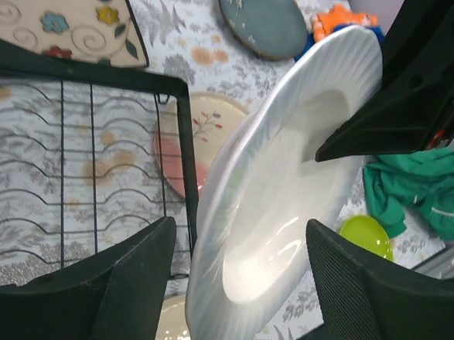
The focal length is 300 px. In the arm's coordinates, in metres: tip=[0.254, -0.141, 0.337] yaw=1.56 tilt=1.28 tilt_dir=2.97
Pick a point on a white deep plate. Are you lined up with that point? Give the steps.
White deep plate: at (265, 187)
Going straight down, the gripper lands at: (130, 272)
Gap right in the picture ≈ 0.049 m
Gap up in the picture ≈ 0.046 m
Picture right, in the arm's axes = (cos(yaw), sin(yaw)) = (cos(1.56), sin(1.56)) = (0.011, 1.000)
Picture up, in the arm's axes = (-sin(yaw), cos(yaw)) = (-1.000, 0.011)
Move = gap right × picture right + gap up × picture up = 0.049 × (0.011, 1.000) + 0.046 × (-1.000, 0.011) = (-0.045, 0.050) m
Goal = tip + move = (0.254, -0.141) + (-0.045, 0.050) = (0.209, -0.091) m
Distance to move = √((-0.045)² + 0.050²) = 0.067 m
Lined up (within 0.02 m)? 0.067 ≥ 0.02, so no
